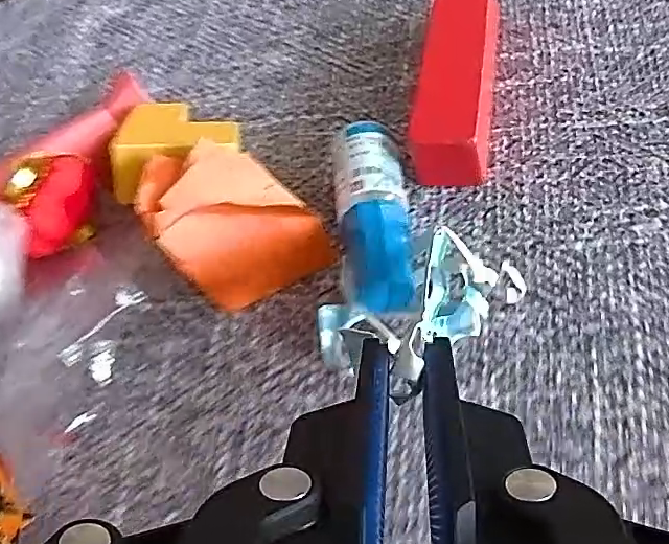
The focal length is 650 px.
Prompt: Which is closer to the camera if you compare the point at (504,287) and the point at (605,484)?
Response: The point at (605,484).

Prompt: How far away does the pale blue scrap @ (454,292) sit from the point where this was shot?
Response: 15.1 cm.

Prompt: Estimate the camera's range to the blue tube @ (371,214).
Response: 16.0 cm.

Prompt: What distance is the point at (123,443) from the camera at?
Response: 17.6 cm.

Prompt: Distance of the pale blue scrap @ (454,292) relative to the blue tube @ (371,214)?
Response: 2.9 cm.

